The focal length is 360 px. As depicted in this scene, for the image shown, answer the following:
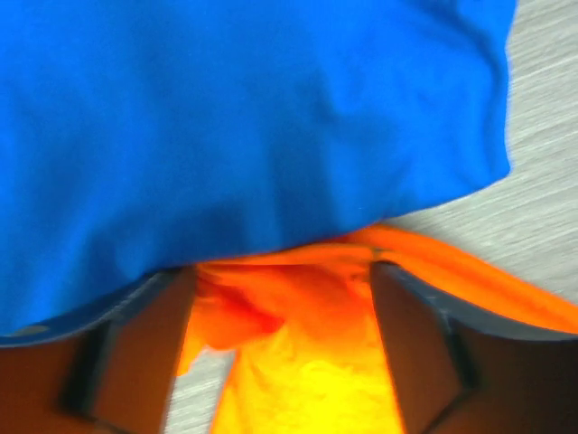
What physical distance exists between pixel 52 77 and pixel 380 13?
0.108 metres

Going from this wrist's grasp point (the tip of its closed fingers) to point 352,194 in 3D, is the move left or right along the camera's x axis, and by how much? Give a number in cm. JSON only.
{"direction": "right", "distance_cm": 2.8}

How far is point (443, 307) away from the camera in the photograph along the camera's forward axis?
0.316ft

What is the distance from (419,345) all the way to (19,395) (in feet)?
0.336

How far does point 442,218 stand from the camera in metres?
0.215

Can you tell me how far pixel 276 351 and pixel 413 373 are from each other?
0.335ft

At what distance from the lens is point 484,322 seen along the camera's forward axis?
7.8 centimetres

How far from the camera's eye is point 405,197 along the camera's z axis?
0.496 ft

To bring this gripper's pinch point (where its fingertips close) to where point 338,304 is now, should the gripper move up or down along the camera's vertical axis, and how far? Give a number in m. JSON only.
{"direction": "down", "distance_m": 0.027}

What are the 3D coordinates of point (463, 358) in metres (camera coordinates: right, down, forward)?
(0.042, 0.034, 0.085)

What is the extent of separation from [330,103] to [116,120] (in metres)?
0.069

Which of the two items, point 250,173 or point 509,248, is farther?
point 509,248

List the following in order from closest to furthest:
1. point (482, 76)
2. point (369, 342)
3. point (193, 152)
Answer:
point (193, 152)
point (482, 76)
point (369, 342)

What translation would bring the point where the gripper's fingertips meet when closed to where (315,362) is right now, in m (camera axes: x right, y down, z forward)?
(0.018, 0.065, 0.056)

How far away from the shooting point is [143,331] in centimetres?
10.8

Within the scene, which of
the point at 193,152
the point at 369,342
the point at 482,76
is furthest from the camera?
the point at 369,342

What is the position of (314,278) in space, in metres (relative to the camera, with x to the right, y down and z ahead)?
(0.013, 0.030, 0.180)

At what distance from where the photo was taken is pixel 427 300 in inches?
4.17

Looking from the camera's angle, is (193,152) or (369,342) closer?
(193,152)

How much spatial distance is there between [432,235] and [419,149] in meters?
0.092

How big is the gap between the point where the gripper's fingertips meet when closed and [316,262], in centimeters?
3.1

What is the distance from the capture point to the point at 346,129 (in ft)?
0.406

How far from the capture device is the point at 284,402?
219 millimetres

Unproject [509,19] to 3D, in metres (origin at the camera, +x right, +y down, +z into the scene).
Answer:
(0.086, -0.078, 0.137)

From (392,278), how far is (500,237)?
119 millimetres

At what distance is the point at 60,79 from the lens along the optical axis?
4.21 inches

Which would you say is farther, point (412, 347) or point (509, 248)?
point (509, 248)
